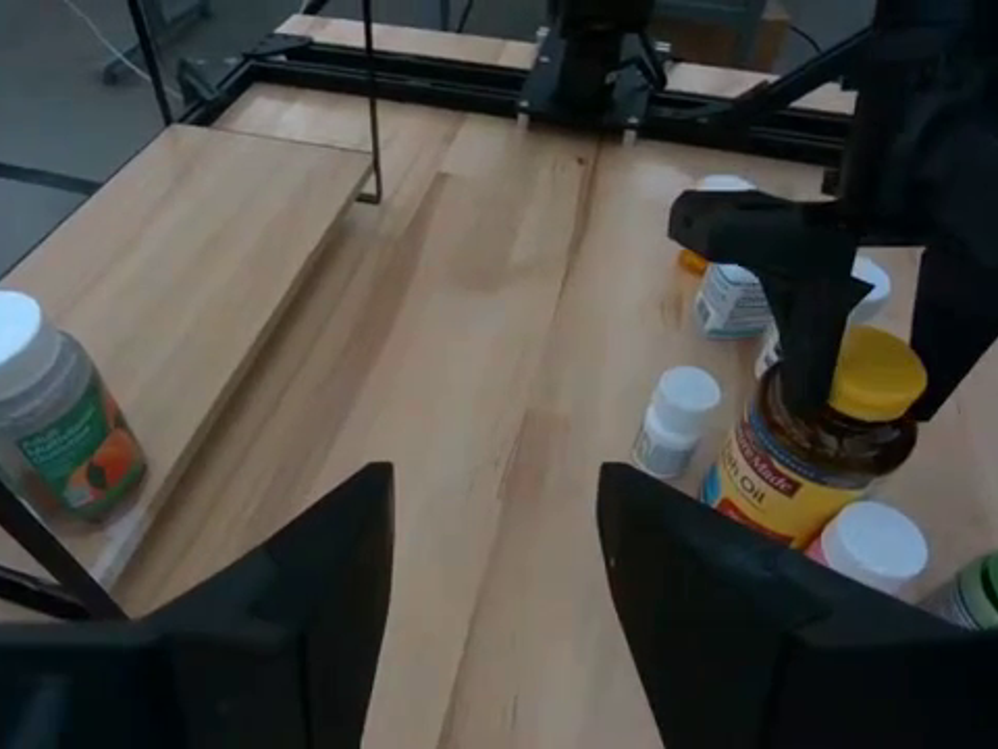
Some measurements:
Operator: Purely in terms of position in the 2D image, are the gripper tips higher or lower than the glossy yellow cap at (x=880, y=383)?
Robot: lower
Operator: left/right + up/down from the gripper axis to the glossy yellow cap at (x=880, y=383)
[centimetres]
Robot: 17.9 to the right and 4.5 down
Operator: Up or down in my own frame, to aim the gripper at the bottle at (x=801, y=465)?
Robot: down
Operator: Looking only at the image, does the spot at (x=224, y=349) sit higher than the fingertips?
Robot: yes
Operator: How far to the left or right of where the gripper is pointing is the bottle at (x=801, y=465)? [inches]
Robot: 6.2 to the right
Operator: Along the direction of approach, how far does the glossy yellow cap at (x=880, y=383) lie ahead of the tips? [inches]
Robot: 6.9
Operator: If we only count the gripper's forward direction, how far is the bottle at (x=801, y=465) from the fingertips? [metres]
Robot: 0.186
